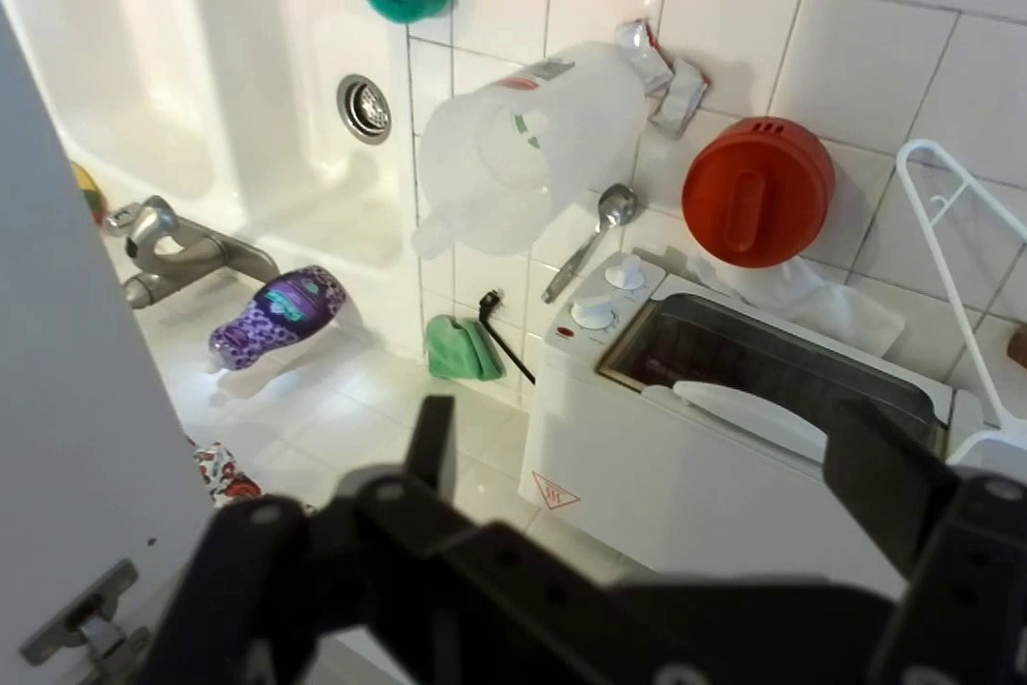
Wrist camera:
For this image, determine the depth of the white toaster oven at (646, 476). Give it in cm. Approx. 64cm.
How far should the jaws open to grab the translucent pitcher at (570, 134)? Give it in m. Approx. 0.12m.
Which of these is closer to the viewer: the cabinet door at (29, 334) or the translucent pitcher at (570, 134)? The cabinet door.
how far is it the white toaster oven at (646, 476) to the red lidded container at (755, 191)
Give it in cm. Approx. 27cm.
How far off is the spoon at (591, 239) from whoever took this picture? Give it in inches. Approx. 31in.
